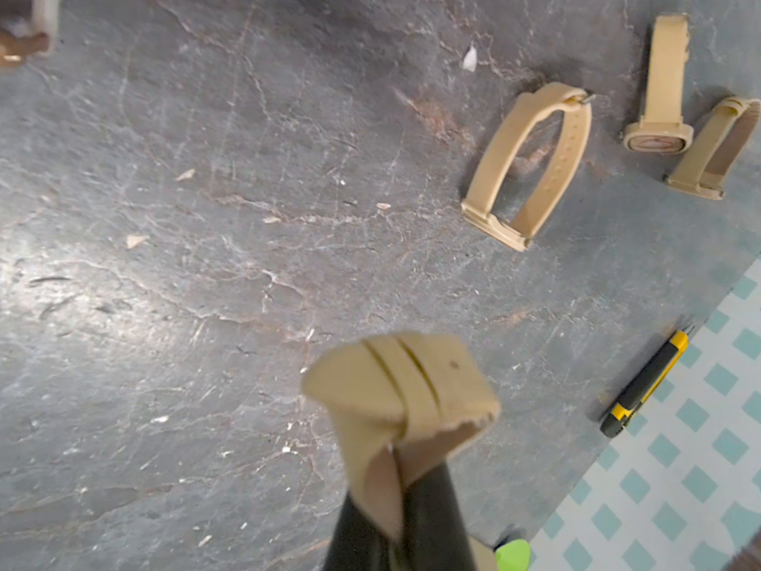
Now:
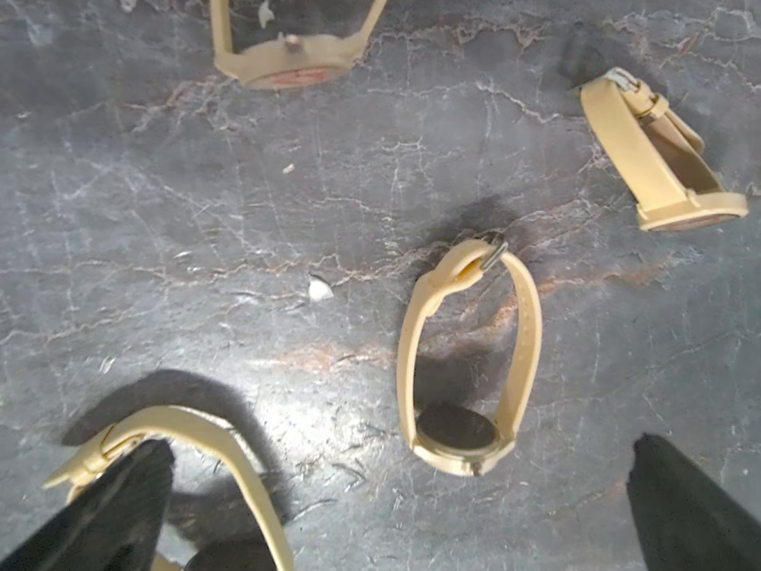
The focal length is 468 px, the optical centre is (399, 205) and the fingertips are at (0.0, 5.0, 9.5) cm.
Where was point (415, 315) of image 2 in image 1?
[527, 116]
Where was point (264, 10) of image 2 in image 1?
out of view
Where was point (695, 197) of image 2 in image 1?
[682, 123]
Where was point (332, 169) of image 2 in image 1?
out of view
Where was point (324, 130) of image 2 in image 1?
out of view
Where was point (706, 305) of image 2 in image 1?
[608, 211]
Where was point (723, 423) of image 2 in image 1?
[571, 296]
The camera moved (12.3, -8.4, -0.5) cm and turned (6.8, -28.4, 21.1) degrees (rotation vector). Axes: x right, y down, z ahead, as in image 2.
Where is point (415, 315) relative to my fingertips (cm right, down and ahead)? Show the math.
In image 1: (527, 116)
Lens distortion: small
Without the rotation = (527, 116) rotated by (-6.8, 28.4, -21.1) degrees = (782, 54)
Shift in x = 782 - 415 = 367 px
Pixels from centre = 782 - 399 = 383 px
Depth = (focal length * move right - pixels from centre * move ahead) / shift = (468 * 12.3 - 383 * (-0.5)) / 367 = (5756.4 - (-191.5)) / 367 = 5947.9 / 367 = 16.2 cm
Right of the camera: about 0.6 cm
Down from the camera: about 3.6 cm
Offset = (right, down, depth) - fingertips = (0.6, 3.6, 16.2) - (0.0, 5.0, 9.5) = (0.6, -1.4, 6.7) cm
Would closing now pinch that exact spot? no
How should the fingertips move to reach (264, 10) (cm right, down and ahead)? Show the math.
In image 1: out of view, so can't triangulate
Depth by eye: about 14.0 cm
Right of the camera: about -4.1 cm
Down from the camera: about -5.5 cm
Offset = (right, down, depth) - fingertips = (-4.1, -5.5, 14.0) - (0.0, 5.0, 9.5) = (-4.1, -10.5, 4.5) cm
Would closing now pinch that exact spot? no
